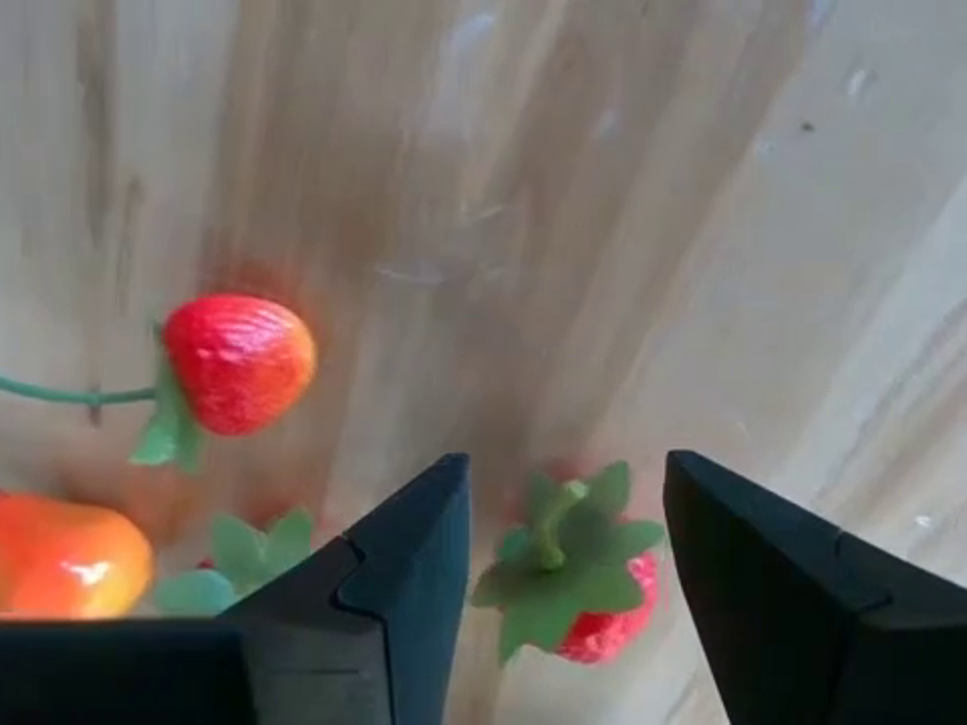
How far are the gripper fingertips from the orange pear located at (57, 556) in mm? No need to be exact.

That's about 105 mm.

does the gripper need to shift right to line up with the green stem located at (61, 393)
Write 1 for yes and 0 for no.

0

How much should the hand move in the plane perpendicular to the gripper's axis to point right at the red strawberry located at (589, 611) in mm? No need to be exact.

Translate 2 mm right and 25 mm down.

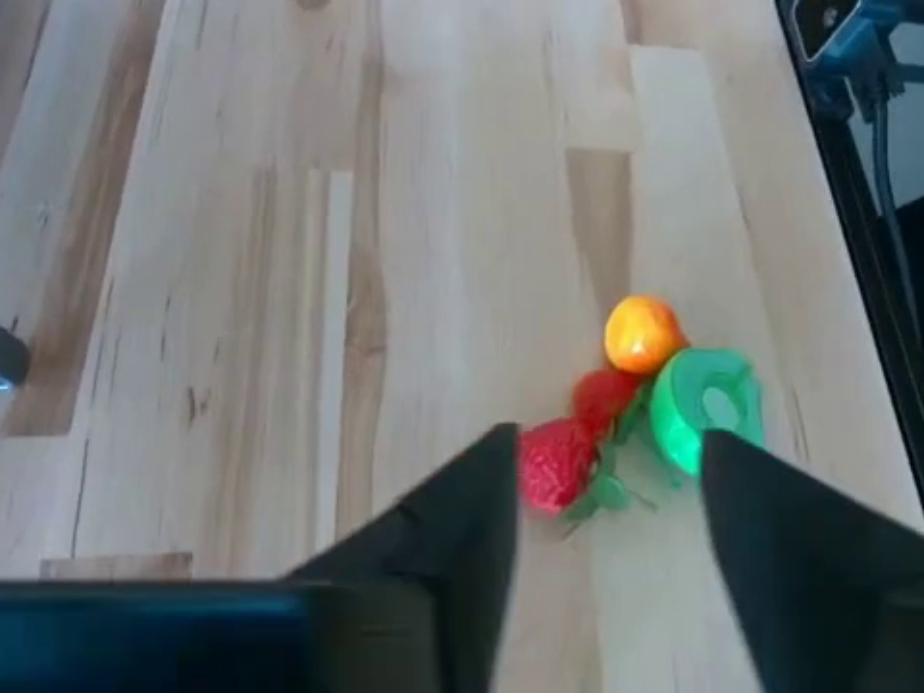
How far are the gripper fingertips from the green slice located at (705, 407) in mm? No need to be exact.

That's about 131 mm.

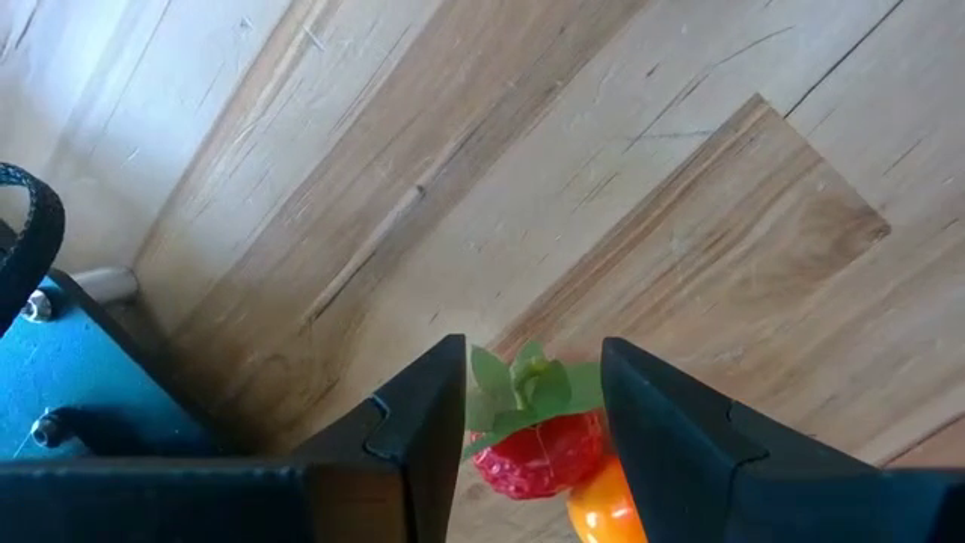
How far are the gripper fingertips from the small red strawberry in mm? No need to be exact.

That's about 18 mm.

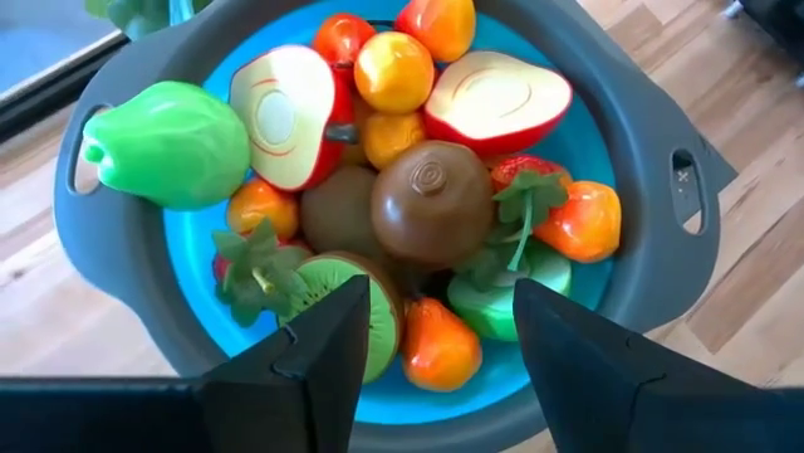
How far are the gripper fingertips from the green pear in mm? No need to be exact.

That's about 105 mm.

